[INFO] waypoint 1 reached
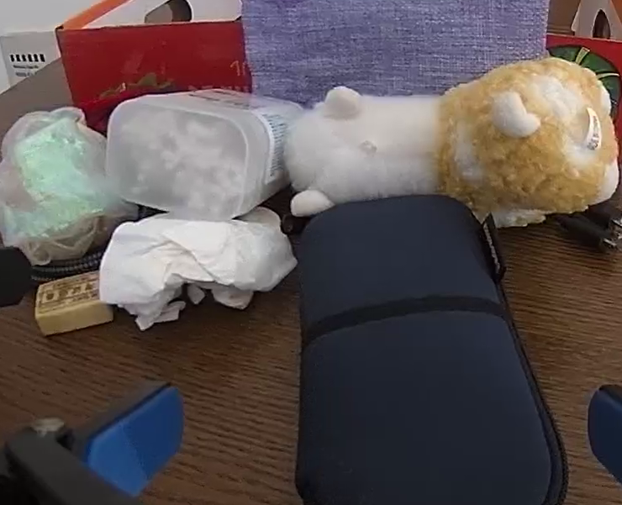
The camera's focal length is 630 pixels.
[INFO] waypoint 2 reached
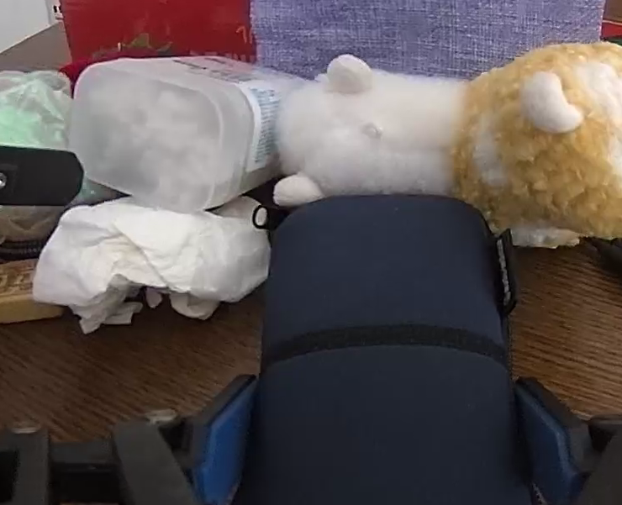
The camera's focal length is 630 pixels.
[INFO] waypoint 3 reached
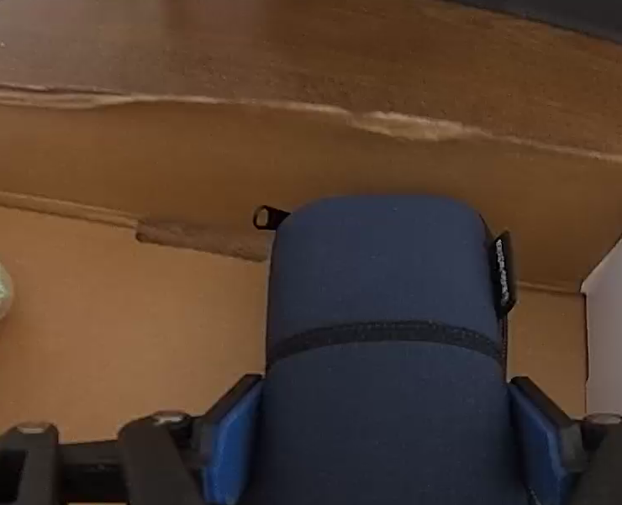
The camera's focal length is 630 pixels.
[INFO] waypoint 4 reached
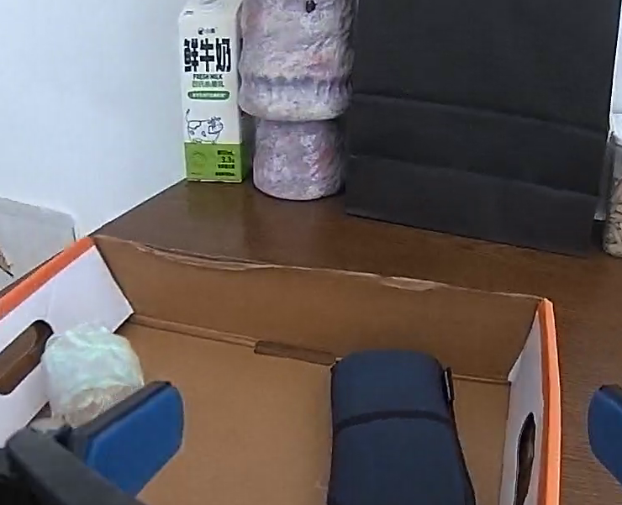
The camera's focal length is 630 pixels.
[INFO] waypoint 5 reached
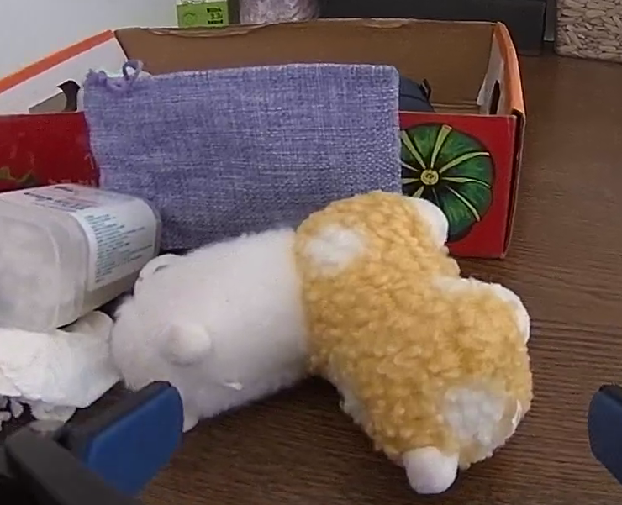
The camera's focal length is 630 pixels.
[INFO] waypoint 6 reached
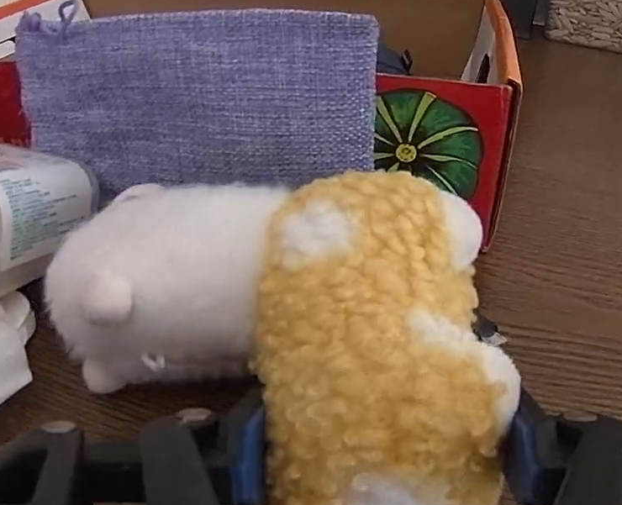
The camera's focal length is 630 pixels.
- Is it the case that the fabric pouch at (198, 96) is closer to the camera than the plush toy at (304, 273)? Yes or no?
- no
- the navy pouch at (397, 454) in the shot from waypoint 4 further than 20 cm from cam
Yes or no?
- yes
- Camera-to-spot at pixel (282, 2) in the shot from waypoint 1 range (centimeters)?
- approximately 27.2 cm
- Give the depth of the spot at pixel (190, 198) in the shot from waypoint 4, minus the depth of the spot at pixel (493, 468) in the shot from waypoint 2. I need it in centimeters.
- 60.2 cm
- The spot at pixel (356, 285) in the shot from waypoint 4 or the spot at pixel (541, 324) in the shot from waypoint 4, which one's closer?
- the spot at pixel (541, 324) in the shot from waypoint 4
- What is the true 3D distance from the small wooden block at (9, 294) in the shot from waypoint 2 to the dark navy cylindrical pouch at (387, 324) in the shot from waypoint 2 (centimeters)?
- approximately 14.2 cm
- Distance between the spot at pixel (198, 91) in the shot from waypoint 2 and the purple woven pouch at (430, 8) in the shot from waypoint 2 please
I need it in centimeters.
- approximately 9.0 cm
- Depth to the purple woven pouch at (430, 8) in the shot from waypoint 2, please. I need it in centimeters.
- approximately 21.6 cm
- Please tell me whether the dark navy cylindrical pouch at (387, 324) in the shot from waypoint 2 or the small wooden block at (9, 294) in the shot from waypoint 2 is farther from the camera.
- the small wooden block
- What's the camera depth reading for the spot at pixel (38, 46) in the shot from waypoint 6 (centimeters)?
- approximately 21.6 cm
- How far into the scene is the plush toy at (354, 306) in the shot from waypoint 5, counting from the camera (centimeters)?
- approximately 18.1 cm
